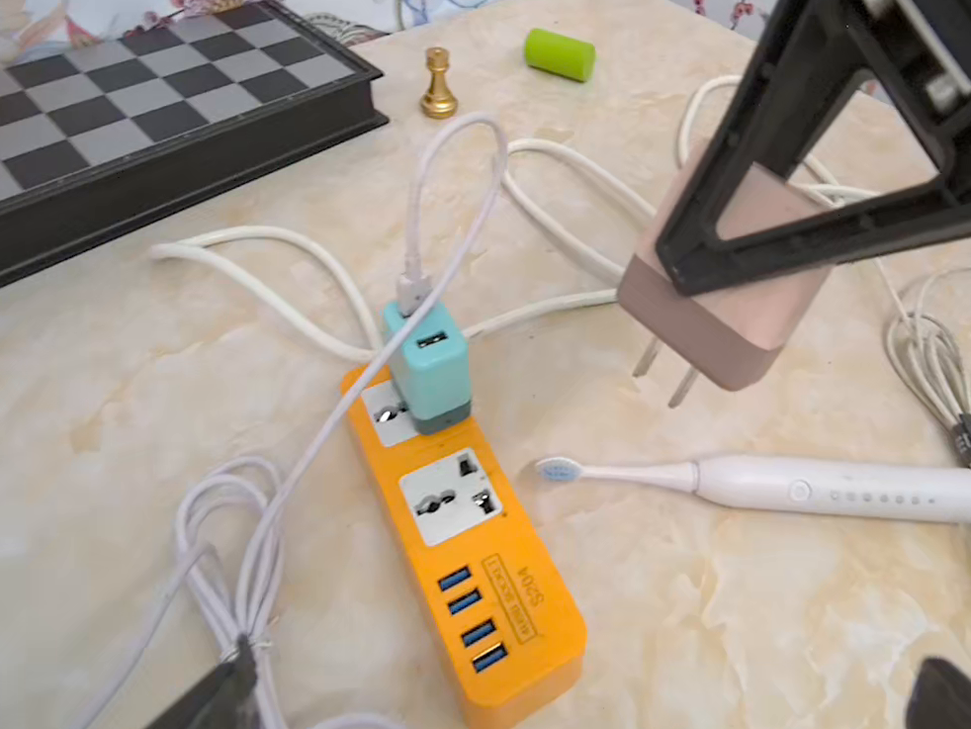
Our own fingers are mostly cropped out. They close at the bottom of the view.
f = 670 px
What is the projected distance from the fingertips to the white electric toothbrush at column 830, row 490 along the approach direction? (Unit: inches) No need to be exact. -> Roughly 7 inches.
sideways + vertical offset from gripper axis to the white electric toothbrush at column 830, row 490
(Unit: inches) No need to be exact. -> You'd move 4 inches to the right and 4 inches down.
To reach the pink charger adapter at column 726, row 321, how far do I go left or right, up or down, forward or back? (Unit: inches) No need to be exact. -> Right 1 inch, up 1 inch, forward 3 inches.
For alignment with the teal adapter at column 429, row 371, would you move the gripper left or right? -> Left.
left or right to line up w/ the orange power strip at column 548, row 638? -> Left.
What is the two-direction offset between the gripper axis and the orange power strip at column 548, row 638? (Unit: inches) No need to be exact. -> To line the gripper up with the orange power strip at column 548, row 638 in its own frame, it should move 1 inch to the left and 5 inches down.
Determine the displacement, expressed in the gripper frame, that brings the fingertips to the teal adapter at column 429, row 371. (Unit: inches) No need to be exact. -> The TCP reaches the teal adapter at column 429, row 371 after a tool-frame translation of 2 inches to the left, 2 inches down and 7 inches forward.
